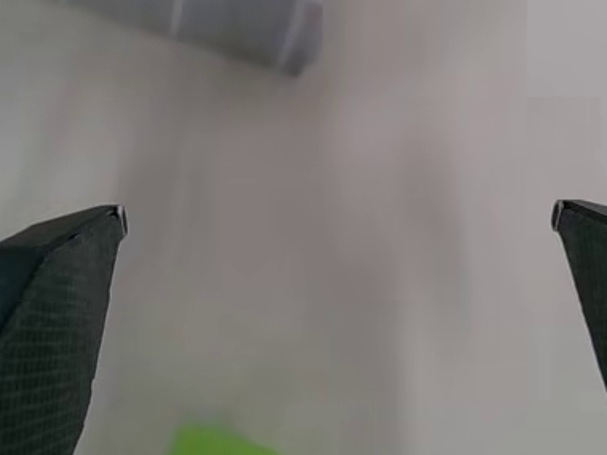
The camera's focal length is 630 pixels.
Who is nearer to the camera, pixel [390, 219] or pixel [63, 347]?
Checking pixel [390, 219] against pixel [63, 347], the one with less depth is pixel [63, 347].
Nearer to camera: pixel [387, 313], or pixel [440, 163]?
Depth-wise, of pixel [387, 313] and pixel [440, 163], the nearer is pixel [387, 313].
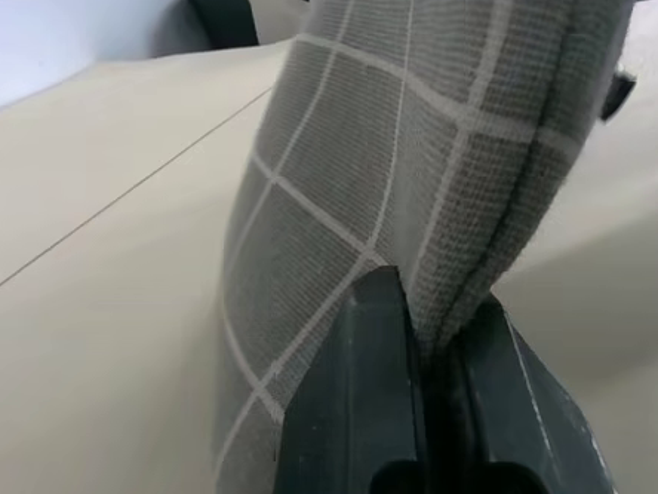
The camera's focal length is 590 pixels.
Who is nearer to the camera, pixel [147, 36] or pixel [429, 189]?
Checking pixel [147, 36] against pixel [429, 189], the one with less depth is pixel [429, 189].
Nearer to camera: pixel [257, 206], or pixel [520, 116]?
Depth-wise, of pixel [257, 206] and pixel [520, 116], the nearer is pixel [520, 116].
